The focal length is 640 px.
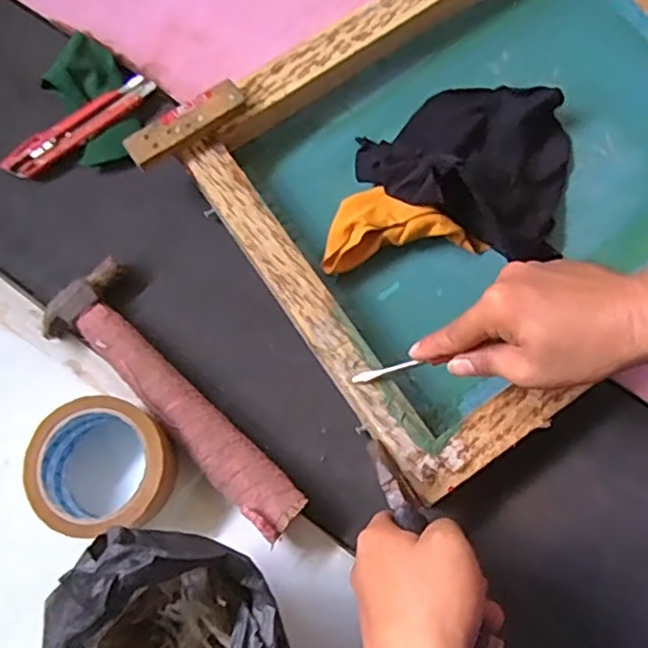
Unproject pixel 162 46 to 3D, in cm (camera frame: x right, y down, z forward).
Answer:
(-15.5, -26.6, 61.0)

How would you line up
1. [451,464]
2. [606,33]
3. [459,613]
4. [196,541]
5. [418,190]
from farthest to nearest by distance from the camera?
1. [606,33]
2. [418,190]
3. [451,464]
4. [196,541]
5. [459,613]

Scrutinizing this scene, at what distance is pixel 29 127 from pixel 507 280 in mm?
446

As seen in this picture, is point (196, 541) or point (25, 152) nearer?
point (196, 541)

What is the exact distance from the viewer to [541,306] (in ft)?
1.263

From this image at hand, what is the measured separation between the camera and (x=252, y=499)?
18.22 inches

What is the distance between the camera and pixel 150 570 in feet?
1.157

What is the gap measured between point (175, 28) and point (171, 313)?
0.950 feet

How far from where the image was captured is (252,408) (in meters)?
0.516

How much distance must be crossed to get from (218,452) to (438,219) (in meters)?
0.252

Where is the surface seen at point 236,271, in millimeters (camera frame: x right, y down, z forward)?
(-75, -45, 546)

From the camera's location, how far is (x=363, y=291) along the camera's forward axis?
53.9 centimetres

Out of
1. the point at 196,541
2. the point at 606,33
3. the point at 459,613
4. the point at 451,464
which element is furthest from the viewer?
the point at 606,33

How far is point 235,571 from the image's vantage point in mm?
381

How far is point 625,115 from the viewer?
57.0 cm

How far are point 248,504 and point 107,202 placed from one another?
29.2 centimetres

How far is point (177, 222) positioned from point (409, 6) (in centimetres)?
28.1

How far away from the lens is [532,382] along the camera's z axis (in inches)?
15.73

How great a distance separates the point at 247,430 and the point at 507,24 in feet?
1.441

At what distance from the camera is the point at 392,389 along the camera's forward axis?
0.479 meters

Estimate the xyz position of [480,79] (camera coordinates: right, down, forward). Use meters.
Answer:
(0.142, -0.222, 0.581)

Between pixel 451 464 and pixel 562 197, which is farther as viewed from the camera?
pixel 562 197

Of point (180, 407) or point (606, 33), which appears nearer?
point (180, 407)
